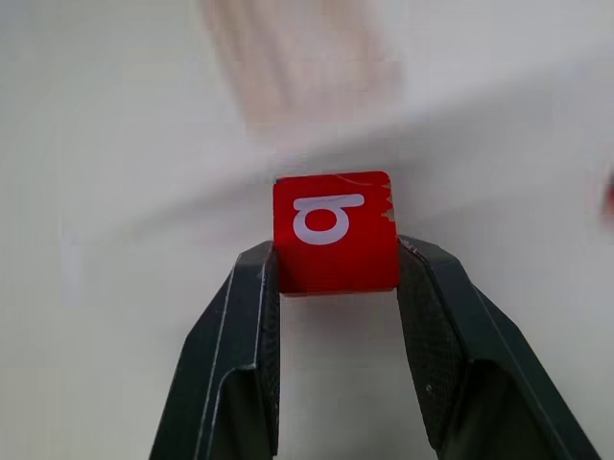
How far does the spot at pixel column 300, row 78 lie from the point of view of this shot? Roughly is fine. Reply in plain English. Seen from the camera, the spot at pixel column 300, row 78 lies at a depth of 15 cm.
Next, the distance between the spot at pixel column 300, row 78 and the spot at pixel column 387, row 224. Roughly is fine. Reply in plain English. A straight line from the spot at pixel column 300, row 78 to the spot at pixel column 387, row 224 would be 9 cm long.
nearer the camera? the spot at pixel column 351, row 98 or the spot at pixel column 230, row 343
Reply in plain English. In this photo, of the spot at pixel column 351, row 98 and the spot at pixel column 230, row 343, the one closer to the camera is the spot at pixel column 230, row 343.
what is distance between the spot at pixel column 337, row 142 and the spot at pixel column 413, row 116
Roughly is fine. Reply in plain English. The vector from the spot at pixel column 337, row 142 to the spot at pixel column 413, row 116 has a length of 3 cm.
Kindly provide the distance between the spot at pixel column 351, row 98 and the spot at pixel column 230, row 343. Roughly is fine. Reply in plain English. Straight-line distance, the spot at pixel column 351, row 98 to the spot at pixel column 230, row 343: 12 cm.
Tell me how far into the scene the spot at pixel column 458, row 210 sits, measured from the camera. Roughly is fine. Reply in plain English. From where the picture was taken, the spot at pixel column 458, row 210 is about 13 cm away.
